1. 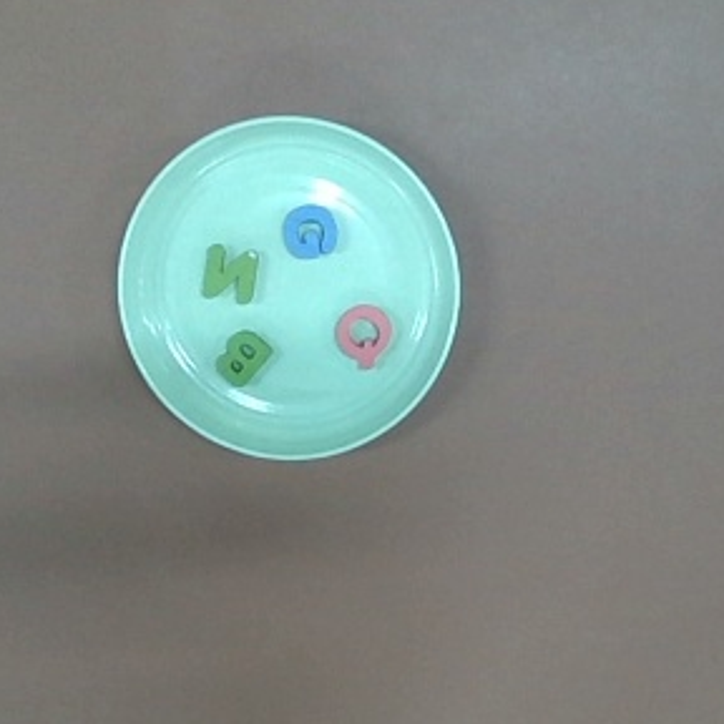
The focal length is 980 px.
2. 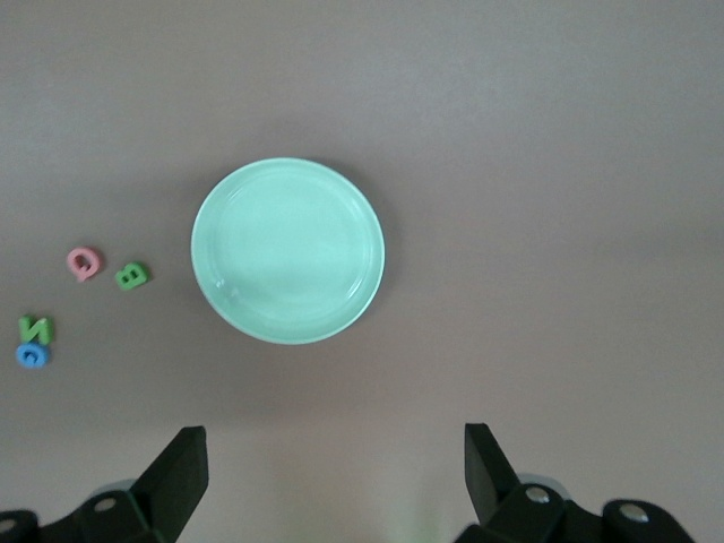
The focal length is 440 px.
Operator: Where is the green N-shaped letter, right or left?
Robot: left
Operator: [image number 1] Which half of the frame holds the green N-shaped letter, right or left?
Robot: left
